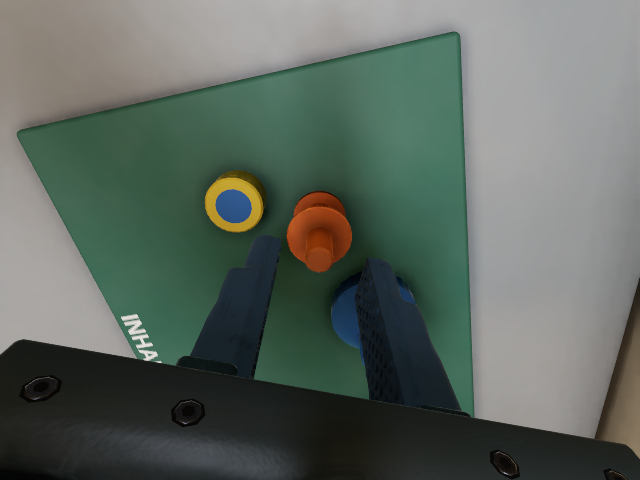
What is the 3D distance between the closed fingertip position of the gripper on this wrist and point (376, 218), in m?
0.063

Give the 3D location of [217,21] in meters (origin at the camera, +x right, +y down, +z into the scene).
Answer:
(-0.047, -0.100, 0.169)

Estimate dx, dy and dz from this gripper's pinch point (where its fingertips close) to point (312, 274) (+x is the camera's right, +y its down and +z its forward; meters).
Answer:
(-0.004, 0.009, 0.065)

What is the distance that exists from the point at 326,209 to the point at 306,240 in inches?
0.67

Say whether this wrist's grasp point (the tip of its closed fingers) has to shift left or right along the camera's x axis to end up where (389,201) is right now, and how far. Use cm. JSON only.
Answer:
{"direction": "right", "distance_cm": 3.7}

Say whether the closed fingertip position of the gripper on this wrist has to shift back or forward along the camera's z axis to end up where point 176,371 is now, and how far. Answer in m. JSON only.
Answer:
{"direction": "back", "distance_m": 0.092}

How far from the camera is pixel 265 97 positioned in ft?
0.577

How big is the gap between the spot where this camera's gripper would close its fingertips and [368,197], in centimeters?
6.2

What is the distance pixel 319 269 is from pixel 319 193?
0.171 feet

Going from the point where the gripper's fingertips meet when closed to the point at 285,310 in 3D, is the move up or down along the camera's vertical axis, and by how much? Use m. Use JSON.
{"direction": "down", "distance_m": 0.032}

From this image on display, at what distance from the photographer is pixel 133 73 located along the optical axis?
17.9cm

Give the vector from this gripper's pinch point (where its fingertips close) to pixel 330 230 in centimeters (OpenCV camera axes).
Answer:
(0.5, -1.6, 2.1)

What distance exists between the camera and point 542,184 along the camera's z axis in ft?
0.663

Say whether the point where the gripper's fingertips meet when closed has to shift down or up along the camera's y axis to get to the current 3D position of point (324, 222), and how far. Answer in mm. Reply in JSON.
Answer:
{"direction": "up", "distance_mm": 20}

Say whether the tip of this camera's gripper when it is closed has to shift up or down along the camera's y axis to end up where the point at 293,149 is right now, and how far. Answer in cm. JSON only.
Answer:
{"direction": "up", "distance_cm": 5.7}

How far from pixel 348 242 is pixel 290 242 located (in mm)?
28

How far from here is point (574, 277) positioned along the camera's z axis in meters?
0.227

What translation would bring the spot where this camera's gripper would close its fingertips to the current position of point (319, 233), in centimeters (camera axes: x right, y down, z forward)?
(0.0, -1.5, 1.3)

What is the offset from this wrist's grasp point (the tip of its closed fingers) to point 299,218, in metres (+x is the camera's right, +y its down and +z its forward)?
(-0.009, -0.022, 0.019)

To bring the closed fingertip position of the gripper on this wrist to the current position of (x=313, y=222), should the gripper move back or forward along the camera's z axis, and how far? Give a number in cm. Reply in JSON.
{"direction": "forward", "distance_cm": 2.0}
